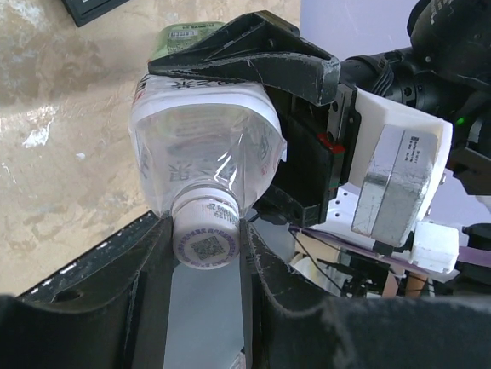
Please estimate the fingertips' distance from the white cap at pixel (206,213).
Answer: 0.5 in.
